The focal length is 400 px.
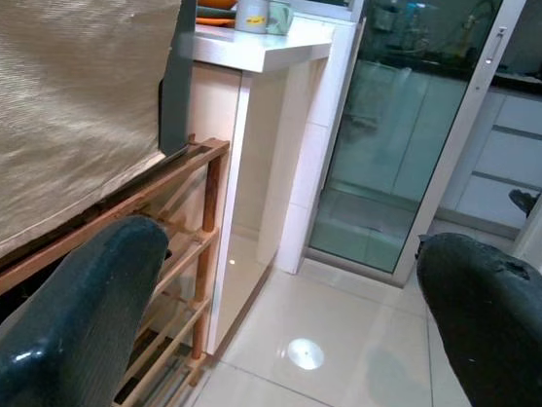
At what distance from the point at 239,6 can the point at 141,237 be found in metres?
0.962

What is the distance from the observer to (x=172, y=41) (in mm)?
452

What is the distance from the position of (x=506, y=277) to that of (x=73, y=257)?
3.15 inches

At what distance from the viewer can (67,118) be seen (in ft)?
1.090

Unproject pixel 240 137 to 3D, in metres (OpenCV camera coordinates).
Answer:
(-0.054, -0.115, 0.691)

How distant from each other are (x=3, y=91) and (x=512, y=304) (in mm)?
320

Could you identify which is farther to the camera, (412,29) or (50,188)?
(412,29)

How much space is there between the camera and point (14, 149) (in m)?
0.290

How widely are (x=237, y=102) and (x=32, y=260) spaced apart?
1.398 ft

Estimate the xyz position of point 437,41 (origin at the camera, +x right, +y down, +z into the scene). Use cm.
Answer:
(44.9, -43.8, 107.7)

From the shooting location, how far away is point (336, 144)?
4.129 ft

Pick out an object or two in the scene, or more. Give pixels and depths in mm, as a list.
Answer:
- mug (260, 15): 923 mm

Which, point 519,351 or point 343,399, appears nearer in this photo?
point 519,351

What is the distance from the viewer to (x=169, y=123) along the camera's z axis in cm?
50.6

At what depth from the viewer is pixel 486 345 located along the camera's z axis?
77 mm

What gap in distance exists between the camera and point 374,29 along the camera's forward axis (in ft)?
3.603

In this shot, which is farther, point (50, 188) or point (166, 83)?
point (166, 83)

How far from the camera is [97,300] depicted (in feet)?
0.212
